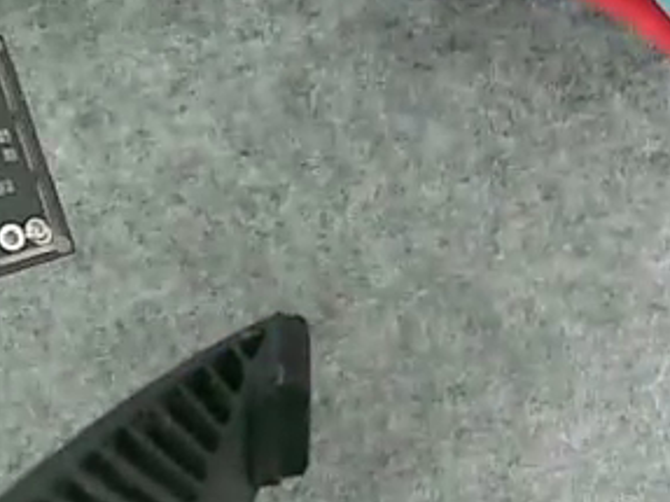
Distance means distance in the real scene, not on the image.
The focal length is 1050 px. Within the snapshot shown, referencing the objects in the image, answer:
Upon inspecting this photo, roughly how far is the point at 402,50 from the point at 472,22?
0.019 m

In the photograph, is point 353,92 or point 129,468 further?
point 353,92

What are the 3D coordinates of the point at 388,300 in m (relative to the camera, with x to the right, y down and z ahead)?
(0.014, 0.012, 0.269)

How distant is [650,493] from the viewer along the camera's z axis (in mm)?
283

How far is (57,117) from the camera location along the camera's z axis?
0.255 m

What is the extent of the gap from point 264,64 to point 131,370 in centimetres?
8.3

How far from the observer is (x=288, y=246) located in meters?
0.265

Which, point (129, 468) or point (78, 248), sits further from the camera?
point (78, 248)

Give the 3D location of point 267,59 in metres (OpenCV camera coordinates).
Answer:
(-0.017, -0.047, 0.256)

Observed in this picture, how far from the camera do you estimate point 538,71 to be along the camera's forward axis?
10.26 inches

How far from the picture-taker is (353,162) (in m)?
0.262

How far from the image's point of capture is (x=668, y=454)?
0.924 feet

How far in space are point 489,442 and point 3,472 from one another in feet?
0.403

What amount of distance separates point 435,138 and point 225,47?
0.186ft

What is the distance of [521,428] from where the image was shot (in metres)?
0.278

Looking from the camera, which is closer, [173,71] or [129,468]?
[129,468]

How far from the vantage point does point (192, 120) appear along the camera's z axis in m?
0.257

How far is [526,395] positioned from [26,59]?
151 mm

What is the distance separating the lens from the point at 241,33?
0.254 meters

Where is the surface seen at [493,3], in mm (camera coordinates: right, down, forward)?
(39, -61, 256)

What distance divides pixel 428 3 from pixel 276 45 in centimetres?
3.9
